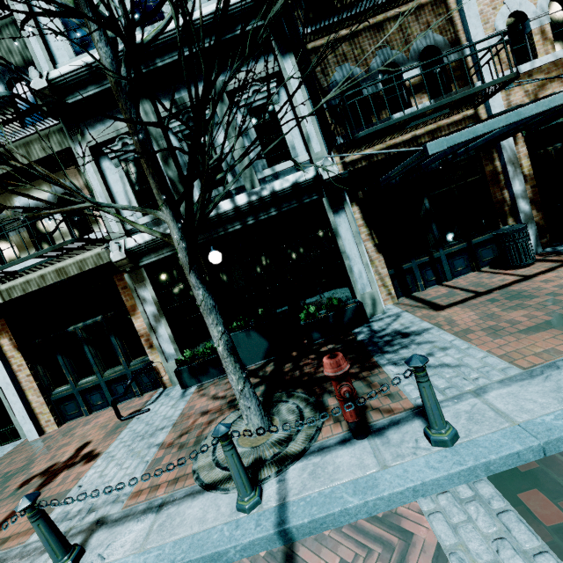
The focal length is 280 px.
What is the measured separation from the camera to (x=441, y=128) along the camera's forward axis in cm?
664

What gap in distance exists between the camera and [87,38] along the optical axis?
20.8 ft

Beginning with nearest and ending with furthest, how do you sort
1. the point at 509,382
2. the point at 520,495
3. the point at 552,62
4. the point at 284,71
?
the point at 520,495
the point at 509,382
the point at 284,71
the point at 552,62

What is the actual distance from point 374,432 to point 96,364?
706cm

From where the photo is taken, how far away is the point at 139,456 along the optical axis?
4406 mm

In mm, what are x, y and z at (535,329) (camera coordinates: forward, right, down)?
(3928, 3541, 669)

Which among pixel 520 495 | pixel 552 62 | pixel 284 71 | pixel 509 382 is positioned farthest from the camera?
pixel 552 62

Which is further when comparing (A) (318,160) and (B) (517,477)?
(A) (318,160)

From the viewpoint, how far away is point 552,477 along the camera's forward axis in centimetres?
218

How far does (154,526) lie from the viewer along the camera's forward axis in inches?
117

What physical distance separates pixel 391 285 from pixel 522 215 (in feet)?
11.3

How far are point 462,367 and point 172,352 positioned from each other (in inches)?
240

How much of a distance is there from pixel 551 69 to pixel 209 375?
34.6 ft

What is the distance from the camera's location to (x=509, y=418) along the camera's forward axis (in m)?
2.67

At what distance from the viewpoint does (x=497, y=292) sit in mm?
5535

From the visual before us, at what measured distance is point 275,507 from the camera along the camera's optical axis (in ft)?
8.67

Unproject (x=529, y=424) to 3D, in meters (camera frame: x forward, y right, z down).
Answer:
(2.52, 2.21, 1.28)

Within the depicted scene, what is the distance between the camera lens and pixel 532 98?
259 inches

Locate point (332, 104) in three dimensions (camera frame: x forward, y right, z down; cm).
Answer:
(656, 118, -413)

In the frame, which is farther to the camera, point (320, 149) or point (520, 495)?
point (320, 149)

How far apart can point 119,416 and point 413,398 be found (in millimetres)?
5933

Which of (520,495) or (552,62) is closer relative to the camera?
(520,495)

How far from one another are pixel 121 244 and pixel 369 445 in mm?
6283
